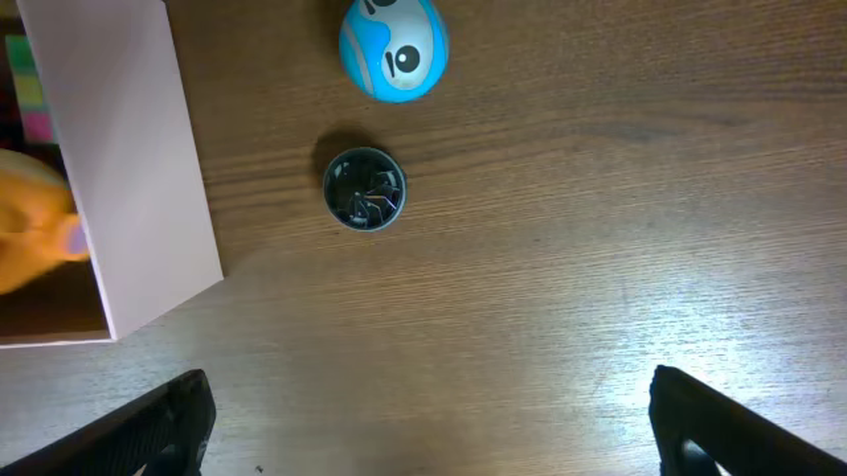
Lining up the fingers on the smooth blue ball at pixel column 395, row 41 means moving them 1.3 centimeters to the left and 7.1 centimeters up.
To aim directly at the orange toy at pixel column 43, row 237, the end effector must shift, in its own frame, down.
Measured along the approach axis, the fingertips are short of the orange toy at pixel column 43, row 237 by 14.0 centimeters.
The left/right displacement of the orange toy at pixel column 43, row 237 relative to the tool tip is 20.9 centimeters to the left.
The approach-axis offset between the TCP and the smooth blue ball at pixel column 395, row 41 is 16.0 centimeters.
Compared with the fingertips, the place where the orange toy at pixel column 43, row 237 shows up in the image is higher.
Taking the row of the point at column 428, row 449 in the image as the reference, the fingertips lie above it.
